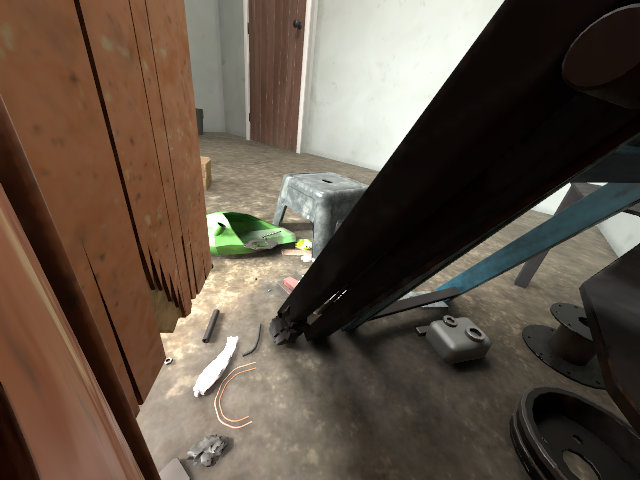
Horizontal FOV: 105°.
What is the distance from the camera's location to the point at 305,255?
0.713 m

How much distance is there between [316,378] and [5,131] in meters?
0.427

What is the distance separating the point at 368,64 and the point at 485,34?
7.396ft

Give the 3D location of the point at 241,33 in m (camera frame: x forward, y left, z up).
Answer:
(2.668, 0.857, 2.253)

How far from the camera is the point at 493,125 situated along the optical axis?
0.310 feet

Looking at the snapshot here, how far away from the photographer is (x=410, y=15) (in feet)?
5.406

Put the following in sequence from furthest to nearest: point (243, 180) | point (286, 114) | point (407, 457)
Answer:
1. point (286, 114)
2. point (243, 180)
3. point (407, 457)

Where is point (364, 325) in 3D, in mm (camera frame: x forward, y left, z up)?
(511, -93, -179)

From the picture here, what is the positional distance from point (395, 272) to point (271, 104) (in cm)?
279.8

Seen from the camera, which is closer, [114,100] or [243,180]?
[114,100]

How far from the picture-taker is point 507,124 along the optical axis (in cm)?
9.4

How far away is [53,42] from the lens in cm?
12.0

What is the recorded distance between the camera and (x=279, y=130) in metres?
2.575

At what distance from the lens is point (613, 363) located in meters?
0.097

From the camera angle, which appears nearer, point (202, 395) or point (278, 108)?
point (202, 395)

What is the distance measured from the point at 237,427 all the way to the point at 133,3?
444 mm

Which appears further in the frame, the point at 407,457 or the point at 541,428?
the point at 541,428

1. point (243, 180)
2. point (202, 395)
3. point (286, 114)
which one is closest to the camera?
point (202, 395)

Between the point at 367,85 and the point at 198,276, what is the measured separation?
2.142m

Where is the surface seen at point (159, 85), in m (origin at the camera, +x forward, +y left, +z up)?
(0.218, 0.143, 0.138)

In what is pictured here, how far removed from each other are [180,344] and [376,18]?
92.41 inches

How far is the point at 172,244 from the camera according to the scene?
10.24 inches

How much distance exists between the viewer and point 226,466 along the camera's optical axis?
0.288 m
